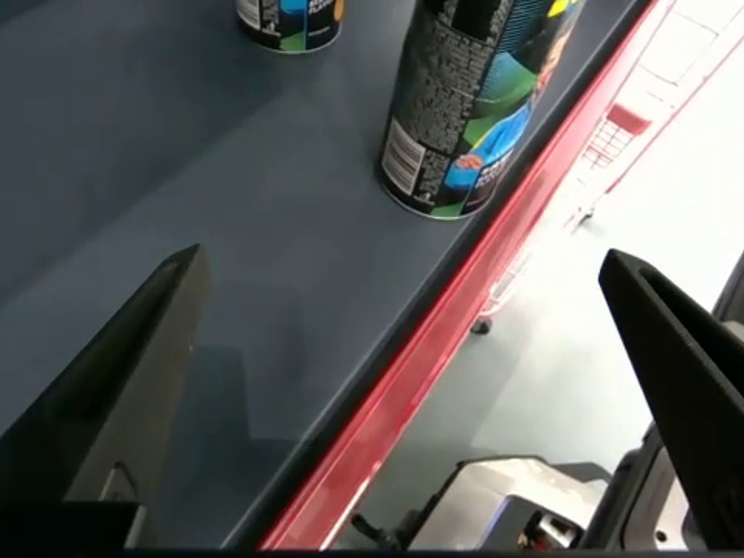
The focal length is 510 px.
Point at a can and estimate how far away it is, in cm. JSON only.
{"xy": [482, 51], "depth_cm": 18.4}
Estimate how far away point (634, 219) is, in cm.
164.8
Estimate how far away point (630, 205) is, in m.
1.677
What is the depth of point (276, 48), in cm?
31.3
